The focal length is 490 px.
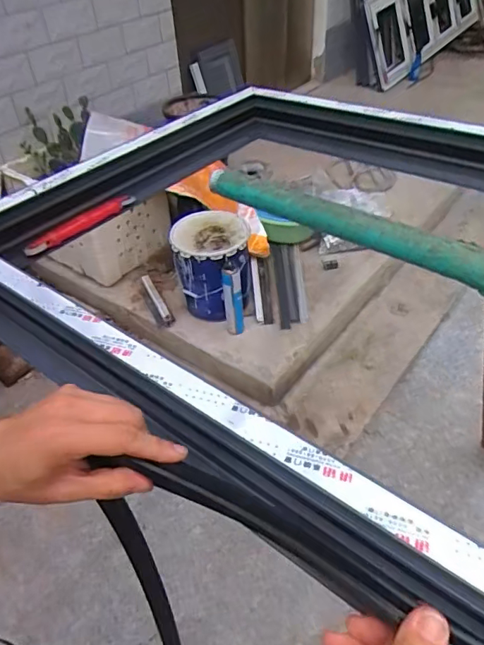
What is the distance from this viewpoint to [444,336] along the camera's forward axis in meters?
2.016

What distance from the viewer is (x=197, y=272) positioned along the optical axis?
5.816 ft

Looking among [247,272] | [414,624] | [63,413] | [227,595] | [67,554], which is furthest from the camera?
[247,272]

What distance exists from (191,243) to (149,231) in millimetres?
534

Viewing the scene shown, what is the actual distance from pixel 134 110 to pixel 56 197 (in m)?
1.810

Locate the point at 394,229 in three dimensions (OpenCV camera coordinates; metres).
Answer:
(0.221, -0.135, 0.712)

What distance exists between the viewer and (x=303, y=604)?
4.303 feet

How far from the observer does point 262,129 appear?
94.4 centimetres

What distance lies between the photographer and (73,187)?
71.6 centimetres

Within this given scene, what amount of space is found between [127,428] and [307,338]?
155.9 centimetres

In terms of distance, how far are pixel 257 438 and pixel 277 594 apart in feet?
3.915

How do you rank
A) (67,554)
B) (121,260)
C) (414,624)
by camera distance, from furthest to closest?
(121,260), (67,554), (414,624)

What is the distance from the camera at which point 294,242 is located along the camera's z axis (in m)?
2.231

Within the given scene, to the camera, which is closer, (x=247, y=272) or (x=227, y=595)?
(x=227, y=595)

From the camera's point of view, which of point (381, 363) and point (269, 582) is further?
point (381, 363)

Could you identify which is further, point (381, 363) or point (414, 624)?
point (381, 363)

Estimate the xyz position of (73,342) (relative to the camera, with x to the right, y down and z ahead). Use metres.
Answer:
(-0.166, 0.020, 0.480)

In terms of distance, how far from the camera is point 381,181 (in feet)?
8.397

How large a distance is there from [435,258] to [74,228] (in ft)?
1.702

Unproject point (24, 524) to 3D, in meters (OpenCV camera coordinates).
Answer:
(-0.702, 0.652, 1.579)

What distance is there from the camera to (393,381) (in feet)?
6.063

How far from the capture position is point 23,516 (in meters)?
1.586

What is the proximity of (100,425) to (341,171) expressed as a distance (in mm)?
2647
